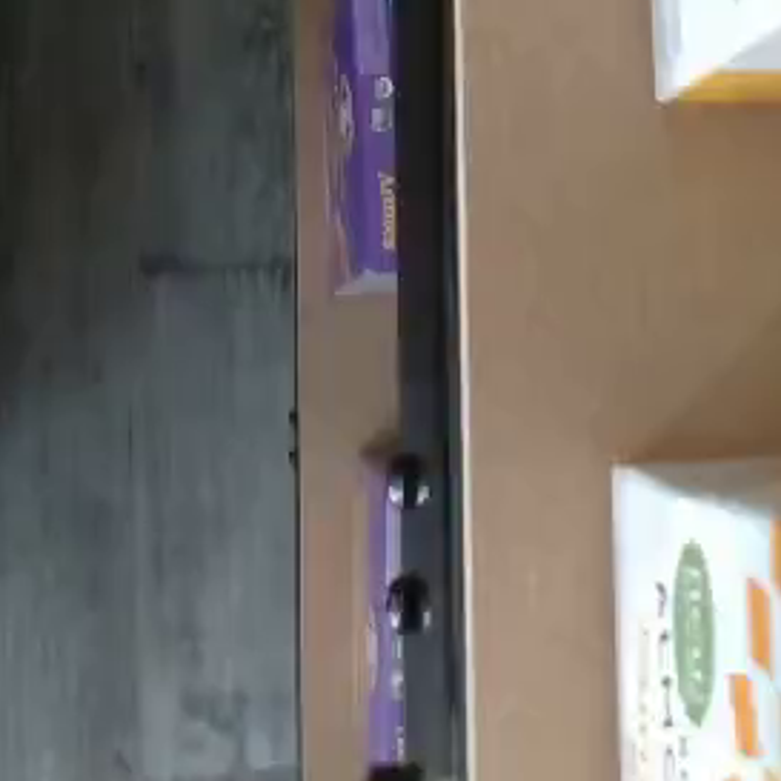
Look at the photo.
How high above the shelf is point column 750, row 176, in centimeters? Around 0.0 cm.
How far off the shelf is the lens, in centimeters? Around 24.7 cm.
